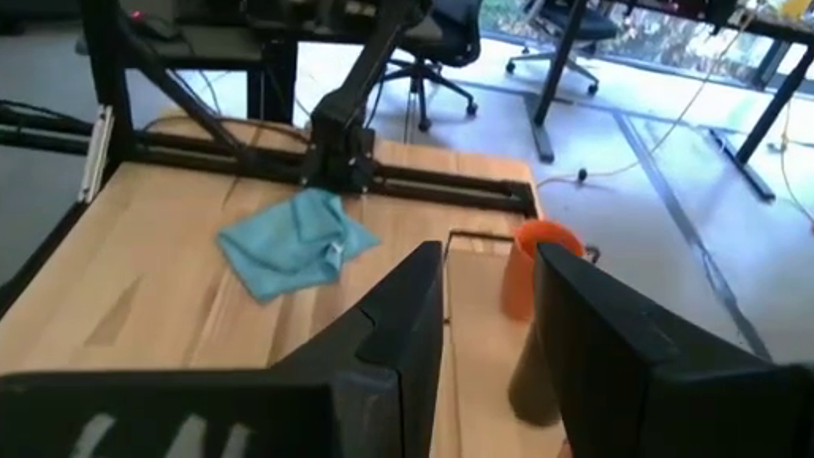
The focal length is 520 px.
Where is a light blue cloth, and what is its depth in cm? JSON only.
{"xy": [296, 244], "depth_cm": 79.7}
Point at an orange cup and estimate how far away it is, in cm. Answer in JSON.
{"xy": [520, 287], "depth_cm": 56.5}
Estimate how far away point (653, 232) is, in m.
2.513
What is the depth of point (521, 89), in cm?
350.6
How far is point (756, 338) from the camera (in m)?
2.074
